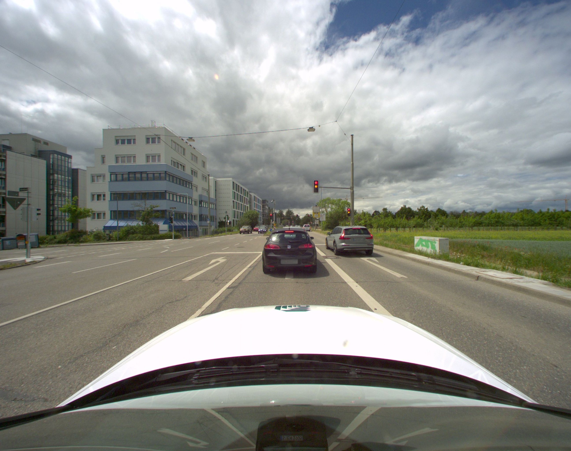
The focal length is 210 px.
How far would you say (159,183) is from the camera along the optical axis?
4054cm

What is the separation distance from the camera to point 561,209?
2299 inches

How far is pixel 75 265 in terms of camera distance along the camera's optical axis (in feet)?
31.7

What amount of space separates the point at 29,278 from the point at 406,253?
14.4 meters

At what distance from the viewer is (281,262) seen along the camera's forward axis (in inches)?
236

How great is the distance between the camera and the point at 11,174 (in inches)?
1635

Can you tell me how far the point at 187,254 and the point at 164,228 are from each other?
78.3ft

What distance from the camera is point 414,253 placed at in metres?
10.1

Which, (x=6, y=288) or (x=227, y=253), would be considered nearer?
(x=6, y=288)

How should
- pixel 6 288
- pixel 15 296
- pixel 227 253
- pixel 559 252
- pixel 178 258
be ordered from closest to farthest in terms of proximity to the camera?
pixel 15 296 → pixel 6 288 → pixel 178 258 → pixel 227 253 → pixel 559 252

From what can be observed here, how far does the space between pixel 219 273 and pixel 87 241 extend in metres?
36.3

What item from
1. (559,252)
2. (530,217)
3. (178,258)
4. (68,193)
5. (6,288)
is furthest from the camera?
(530,217)

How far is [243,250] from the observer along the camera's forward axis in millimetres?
13024

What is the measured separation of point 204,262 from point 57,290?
429 centimetres

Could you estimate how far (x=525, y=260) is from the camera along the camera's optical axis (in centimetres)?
1193

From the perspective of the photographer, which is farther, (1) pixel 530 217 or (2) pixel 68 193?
(1) pixel 530 217

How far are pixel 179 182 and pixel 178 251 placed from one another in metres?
36.8

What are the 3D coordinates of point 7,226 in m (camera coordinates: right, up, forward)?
(-54.09, -0.41, 40.96)

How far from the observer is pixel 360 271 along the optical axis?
22.6 feet

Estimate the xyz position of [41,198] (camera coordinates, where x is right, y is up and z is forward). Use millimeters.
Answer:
(-53755, 5609, 46295)

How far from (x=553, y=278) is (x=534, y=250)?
12.1 metres

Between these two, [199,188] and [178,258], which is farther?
[199,188]

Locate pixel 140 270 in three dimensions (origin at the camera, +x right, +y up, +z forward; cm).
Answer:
(-539, -165, 775)
